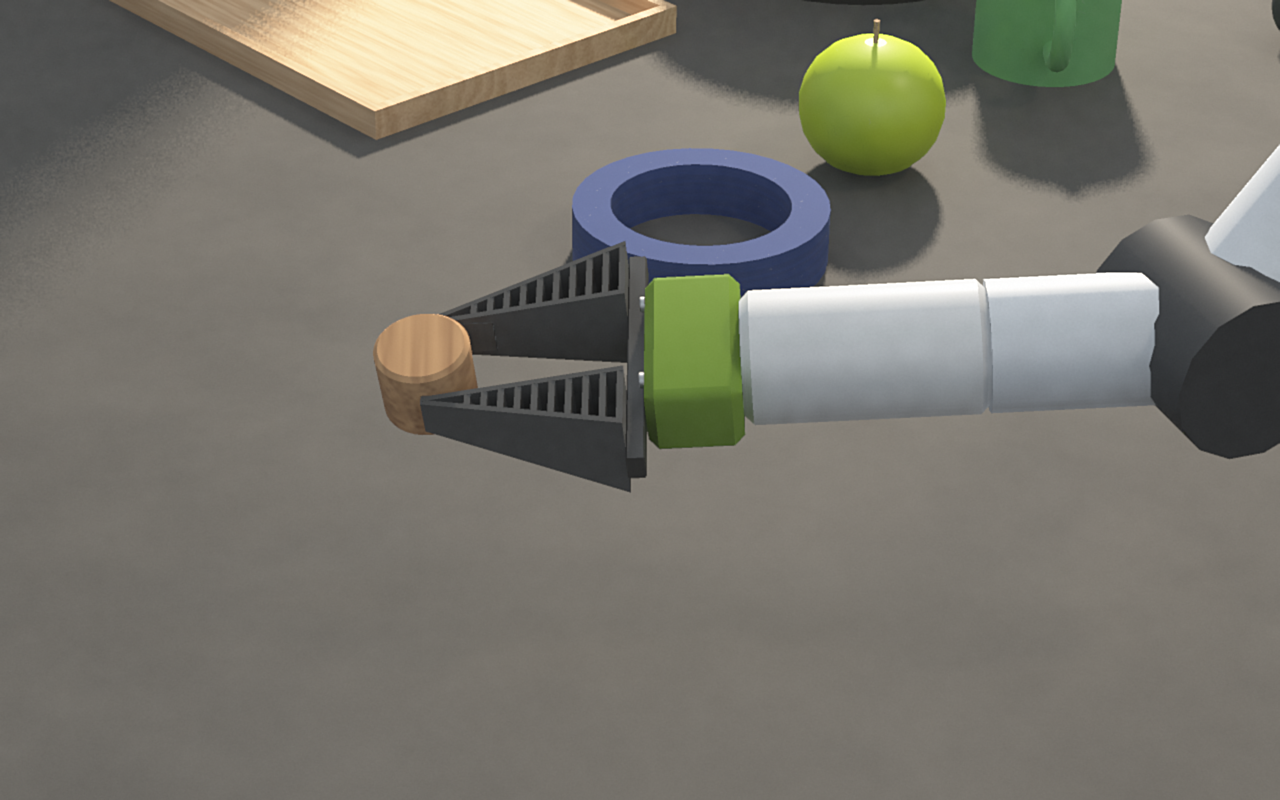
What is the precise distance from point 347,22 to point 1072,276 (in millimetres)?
575

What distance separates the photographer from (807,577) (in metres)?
0.898

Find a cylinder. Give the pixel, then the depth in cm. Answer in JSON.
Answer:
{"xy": [421, 365], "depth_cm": 83.0}

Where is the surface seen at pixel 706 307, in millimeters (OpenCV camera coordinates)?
(21, -30, 838)

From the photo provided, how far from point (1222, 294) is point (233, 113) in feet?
1.861

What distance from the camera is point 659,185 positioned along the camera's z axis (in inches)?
44.21

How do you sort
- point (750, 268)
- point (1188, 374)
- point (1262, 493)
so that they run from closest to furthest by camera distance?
point (1188, 374) < point (1262, 493) < point (750, 268)

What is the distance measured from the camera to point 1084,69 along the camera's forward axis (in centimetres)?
125.3

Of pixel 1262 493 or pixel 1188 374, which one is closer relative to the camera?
pixel 1188 374

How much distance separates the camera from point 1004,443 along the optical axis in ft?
3.198

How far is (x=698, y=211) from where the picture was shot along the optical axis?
44.63 inches

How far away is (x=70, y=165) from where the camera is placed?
117.0 cm

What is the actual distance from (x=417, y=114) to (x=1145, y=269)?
0.473 m

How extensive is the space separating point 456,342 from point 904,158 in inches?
14.44

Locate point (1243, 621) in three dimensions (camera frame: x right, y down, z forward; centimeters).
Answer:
(20.3, 7.4, 87.9)

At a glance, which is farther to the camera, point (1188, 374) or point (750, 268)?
point (750, 268)

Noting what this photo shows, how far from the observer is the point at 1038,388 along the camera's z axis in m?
0.818

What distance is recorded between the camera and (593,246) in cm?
106.6
